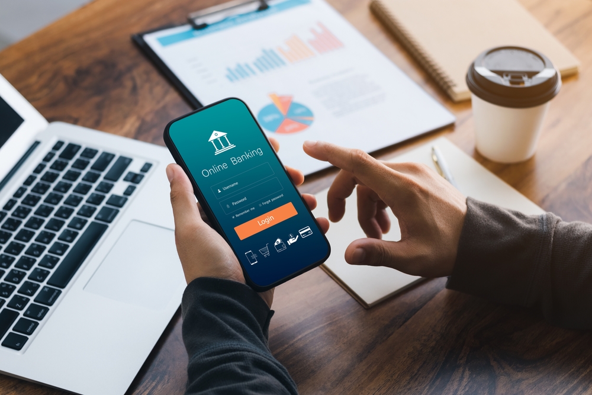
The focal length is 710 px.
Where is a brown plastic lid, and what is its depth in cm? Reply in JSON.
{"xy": [514, 77], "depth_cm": 65.1}
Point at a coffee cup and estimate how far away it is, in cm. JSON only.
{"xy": [510, 101], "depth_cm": 64.1}
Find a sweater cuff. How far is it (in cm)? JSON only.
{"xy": [499, 253], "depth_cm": 57.9}
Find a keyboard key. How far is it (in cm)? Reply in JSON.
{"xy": [77, 255], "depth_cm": 61.8}
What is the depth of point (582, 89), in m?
0.775
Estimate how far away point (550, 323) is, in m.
0.583
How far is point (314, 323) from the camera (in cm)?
59.4
